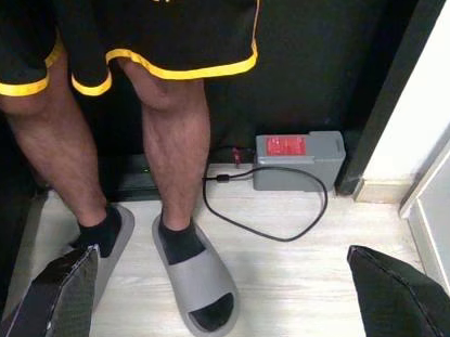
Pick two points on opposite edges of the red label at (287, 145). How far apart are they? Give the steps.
True size ≈ 7.5 cm
Edges: (266, 145), (305, 145)
Size in the image = 305 - 266 = 39 px
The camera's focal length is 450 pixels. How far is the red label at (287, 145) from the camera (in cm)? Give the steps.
Depth = focal length * true size / size in the image = 450 * 7.5 / 39 = 86.5 cm
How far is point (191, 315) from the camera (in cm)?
80.5
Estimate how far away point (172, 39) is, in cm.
40.7
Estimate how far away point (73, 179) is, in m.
0.715
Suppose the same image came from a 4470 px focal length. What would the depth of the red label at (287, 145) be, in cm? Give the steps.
Depth = focal length * true size / size in the image = 4470 * 7.5 / 39 = 859.6 cm
